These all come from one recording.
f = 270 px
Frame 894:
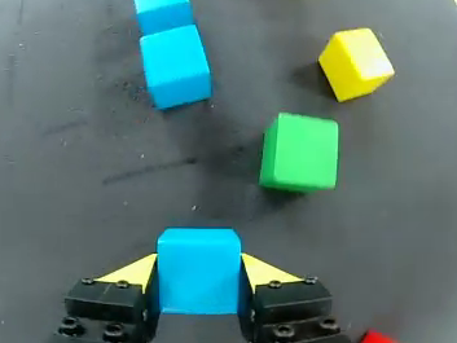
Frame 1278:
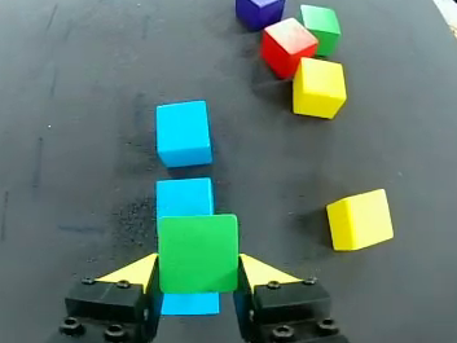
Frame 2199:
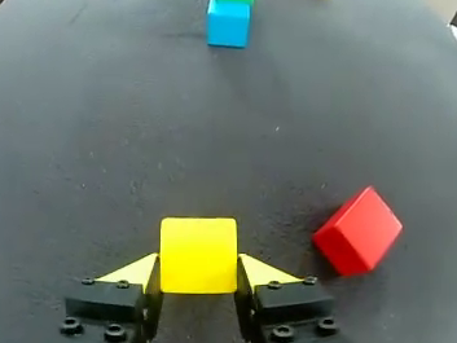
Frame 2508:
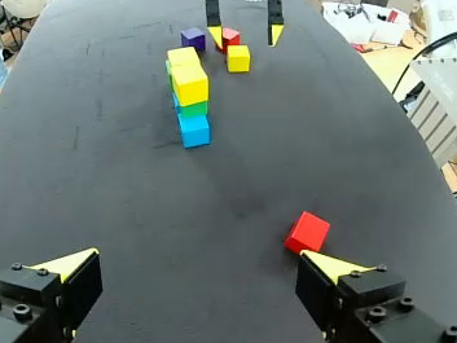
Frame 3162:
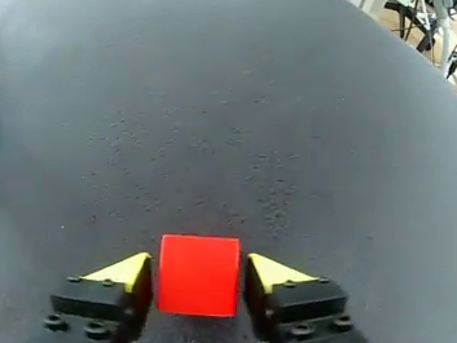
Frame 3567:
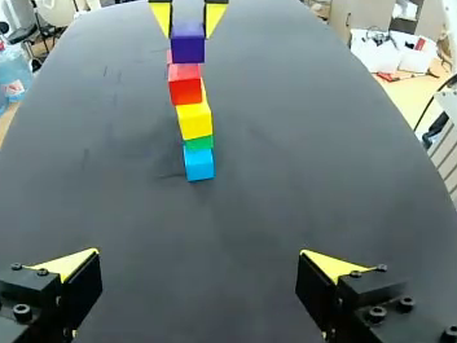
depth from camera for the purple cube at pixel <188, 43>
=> 8.8 in
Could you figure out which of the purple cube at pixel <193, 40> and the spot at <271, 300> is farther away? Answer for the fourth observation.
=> the purple cube at pixel <193, 40>
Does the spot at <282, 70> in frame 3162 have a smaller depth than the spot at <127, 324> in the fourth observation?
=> yes
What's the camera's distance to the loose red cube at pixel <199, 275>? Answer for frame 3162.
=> 3.8 in
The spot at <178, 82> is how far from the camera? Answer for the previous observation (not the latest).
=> 6.5 in
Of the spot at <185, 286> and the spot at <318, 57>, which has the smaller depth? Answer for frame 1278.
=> the spot at <185, 286>
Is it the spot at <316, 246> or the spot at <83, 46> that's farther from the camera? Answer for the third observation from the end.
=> the spot at <83, 46>
